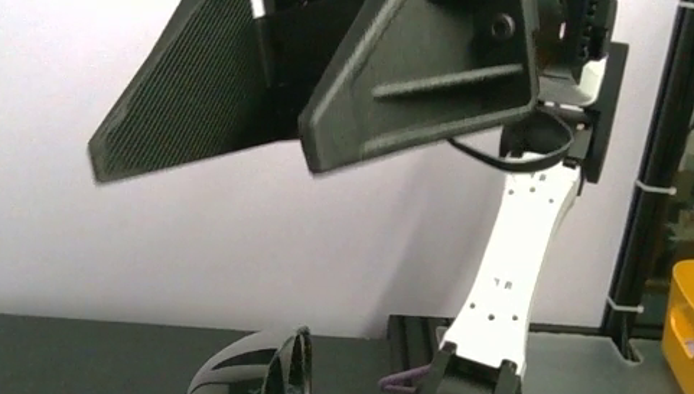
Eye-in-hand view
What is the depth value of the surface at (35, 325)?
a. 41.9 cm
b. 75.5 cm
b. 75.5 cm
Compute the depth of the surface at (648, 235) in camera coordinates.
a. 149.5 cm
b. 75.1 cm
b. 75.1 cm
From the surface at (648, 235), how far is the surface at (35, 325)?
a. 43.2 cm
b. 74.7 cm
b. 74.7 cm
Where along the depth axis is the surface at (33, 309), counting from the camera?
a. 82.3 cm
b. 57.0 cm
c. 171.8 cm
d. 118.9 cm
a. 82.3 cm
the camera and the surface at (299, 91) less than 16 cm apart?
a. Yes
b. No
b. No
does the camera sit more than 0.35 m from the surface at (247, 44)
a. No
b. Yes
a. No
